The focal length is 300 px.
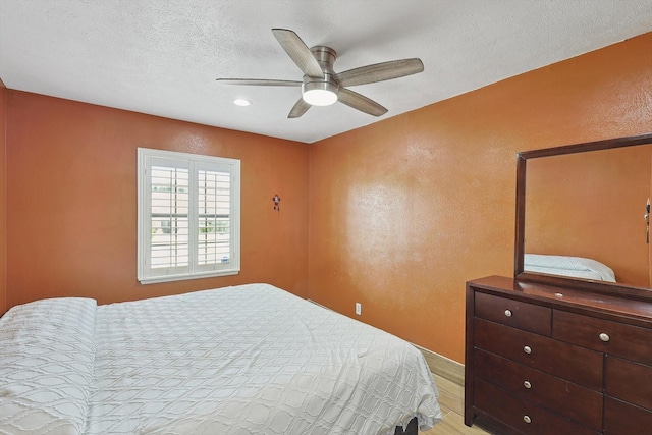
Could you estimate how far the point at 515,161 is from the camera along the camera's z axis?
2.28 m

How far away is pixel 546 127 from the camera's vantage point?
214 cm

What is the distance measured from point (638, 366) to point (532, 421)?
2.16 feet

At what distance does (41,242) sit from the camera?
9.00 feet

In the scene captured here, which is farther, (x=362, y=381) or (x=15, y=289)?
(x=15, y=289)

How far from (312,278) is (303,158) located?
177 centimetres

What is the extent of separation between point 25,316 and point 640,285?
3.50 meters

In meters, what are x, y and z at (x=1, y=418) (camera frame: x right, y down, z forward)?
(-0.99, 0.61, 0.93)

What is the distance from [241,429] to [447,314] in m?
2.15

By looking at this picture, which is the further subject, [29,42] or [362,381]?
[29,42]

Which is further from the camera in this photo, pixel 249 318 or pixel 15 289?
pixel 15 289

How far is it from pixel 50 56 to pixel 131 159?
1.20 metres

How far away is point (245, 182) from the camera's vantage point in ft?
12.8

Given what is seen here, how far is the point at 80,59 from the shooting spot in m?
2.09

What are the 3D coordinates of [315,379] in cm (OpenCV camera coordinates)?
(-5, 72, 134)

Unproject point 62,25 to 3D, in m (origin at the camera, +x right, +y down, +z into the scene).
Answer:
(-1.49, -1.08, 1.71)

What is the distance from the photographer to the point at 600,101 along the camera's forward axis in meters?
1.90

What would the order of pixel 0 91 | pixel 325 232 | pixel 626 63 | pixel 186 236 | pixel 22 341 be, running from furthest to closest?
pixel 325 232
pixel 186 236
pixel 0 91
pixel 626 63
pixel 22 341

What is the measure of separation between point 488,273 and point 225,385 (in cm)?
210

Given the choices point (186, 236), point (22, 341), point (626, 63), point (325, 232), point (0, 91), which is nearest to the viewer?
point (22, 341)

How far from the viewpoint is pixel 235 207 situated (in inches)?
151

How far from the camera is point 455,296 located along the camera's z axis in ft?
8.76

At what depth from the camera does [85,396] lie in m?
1.15
